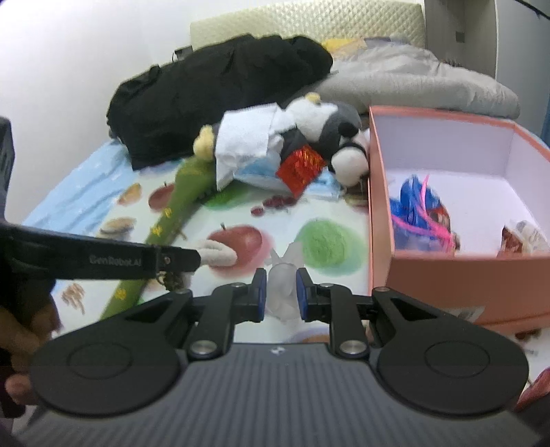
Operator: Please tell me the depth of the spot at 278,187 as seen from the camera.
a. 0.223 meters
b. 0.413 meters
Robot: b.
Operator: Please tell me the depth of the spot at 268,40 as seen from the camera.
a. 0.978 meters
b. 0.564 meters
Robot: b.
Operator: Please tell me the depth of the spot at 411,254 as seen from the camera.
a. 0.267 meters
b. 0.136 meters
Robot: b.
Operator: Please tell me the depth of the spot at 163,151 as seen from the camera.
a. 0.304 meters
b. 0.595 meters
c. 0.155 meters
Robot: b.
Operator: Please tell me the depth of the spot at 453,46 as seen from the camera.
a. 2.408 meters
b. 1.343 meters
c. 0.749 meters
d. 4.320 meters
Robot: b.
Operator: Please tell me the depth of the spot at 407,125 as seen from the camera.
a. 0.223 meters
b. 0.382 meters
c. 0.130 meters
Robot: b.
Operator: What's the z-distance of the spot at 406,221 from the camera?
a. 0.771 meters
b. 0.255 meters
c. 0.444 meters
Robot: b.
